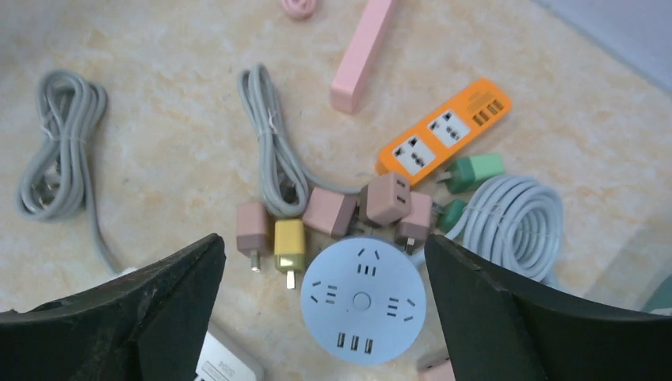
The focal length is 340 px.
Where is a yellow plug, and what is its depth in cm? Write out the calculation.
Pixel: (290, 233)
Edge pixels: (290, 220), (290, 288)
Apparent size = 288 − 220 = 68 px
Real size ≈ 6.4 cm
Distance from the camera = focal length × real size / apparent size = 340 × 6.4 / 68 = 32.0 cm
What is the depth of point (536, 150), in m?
0.383
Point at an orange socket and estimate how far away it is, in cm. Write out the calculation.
Pixel: (425, 146)
Edge pixels: (428, 115), (456, 152)
Apparent size = √((456 − 428)² + (152 − 115)²) = 46 px
Real size ≈ 4.9 cm
Distance from the camera = focal length × real size / apparent size = 340 × 4.9 / 46 = 36.2 cm
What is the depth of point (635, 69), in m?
0.419
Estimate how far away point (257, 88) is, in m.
0.349
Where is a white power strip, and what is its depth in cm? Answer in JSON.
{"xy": [227, 364], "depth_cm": 28.6}
